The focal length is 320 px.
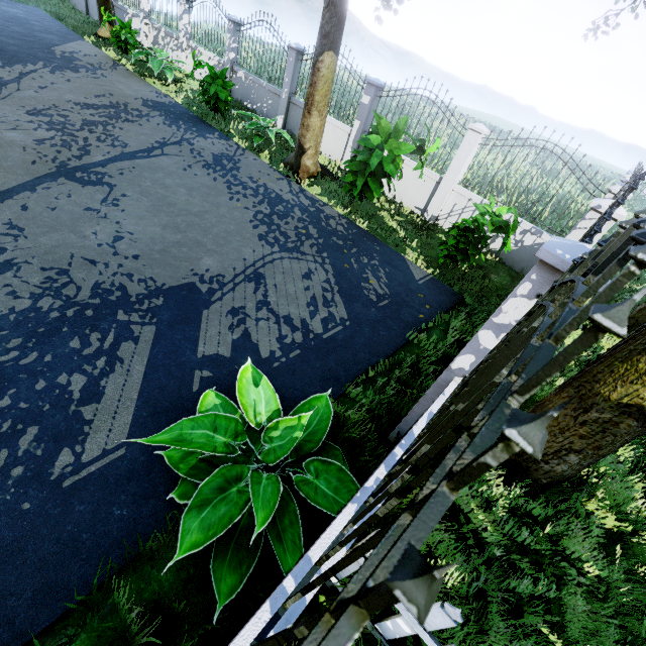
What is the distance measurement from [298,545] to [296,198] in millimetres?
7391

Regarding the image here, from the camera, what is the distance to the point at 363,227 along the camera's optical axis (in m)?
7.98

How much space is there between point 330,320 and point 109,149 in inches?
248

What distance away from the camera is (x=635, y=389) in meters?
2.61

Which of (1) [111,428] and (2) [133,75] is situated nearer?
(1) [111,428]

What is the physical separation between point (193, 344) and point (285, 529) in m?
2.41

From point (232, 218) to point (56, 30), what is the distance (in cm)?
1523

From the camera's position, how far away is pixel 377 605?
1.42 ft

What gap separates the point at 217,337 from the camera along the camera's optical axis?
4.07m

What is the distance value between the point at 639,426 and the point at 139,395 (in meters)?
4.53

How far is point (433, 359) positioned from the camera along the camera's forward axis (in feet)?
15.1

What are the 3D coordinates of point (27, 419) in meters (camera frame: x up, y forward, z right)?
(-0.84, 2.81, -2.57)

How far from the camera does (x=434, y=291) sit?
259 inches

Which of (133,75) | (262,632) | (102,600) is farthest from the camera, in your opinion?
(133,75)

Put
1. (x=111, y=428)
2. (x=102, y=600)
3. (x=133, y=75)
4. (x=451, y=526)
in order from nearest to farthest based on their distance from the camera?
(x=102, y=600) < (x=111, y=428) < (x=451, y=526) < (x=133, y=75)

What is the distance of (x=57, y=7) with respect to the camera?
54.6 ft

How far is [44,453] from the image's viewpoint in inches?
105

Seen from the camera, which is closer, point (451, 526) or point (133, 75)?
point (451, 526)

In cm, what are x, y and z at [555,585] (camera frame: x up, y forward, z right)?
(-231, 284, 205)

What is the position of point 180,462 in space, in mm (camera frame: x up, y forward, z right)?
(-1082, 2500, -1105)

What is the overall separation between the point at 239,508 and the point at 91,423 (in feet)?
5.69

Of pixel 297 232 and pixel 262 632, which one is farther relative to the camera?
pixel 297 232

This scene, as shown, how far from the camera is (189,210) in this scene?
6.10 m
